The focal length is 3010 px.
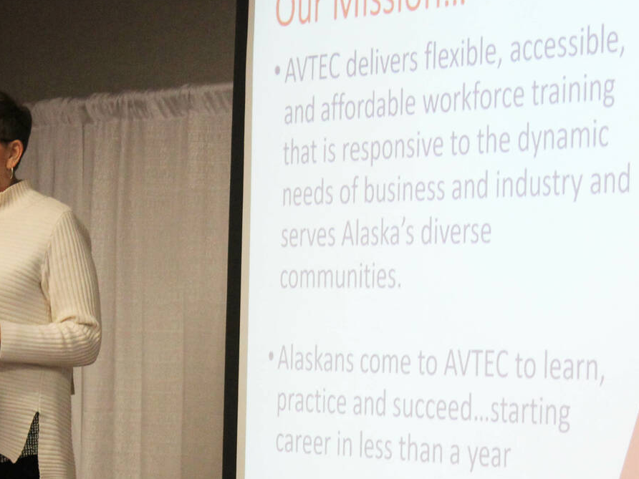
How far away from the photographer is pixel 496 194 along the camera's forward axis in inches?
216

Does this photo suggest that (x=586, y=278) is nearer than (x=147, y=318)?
Yes

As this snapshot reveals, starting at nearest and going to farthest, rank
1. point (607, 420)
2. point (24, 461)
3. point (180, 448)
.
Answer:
point (607, 420)
point (24, 461)
point (180, 448)

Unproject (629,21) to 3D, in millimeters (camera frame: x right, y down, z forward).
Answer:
(538, -378, 5240)

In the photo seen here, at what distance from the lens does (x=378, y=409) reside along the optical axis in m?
5.73

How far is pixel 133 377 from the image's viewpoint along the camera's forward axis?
28.4ft

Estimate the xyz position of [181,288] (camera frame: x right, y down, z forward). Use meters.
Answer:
(-0.39, 0.14, 8.46)

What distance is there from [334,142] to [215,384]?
2.44 m

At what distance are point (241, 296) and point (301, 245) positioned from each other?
0.78 feet

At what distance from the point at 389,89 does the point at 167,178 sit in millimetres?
2862

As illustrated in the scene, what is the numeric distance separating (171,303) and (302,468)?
8.64 ft

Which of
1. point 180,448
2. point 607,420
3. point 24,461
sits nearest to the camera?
point 607,420

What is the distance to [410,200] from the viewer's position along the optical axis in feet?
18.8

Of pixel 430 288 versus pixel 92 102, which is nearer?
pixel 430 288

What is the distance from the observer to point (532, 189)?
17.8ft

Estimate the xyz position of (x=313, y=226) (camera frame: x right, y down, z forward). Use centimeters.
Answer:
(-1, -3, 598)

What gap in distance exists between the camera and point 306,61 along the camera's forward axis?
237 inches

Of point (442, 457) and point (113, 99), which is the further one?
point (113, 99)

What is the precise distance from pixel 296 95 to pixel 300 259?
0.33 metres

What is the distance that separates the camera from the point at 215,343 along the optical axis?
828 cm

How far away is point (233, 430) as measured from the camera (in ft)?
20.1

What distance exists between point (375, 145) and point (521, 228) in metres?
0.50

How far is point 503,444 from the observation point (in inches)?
213
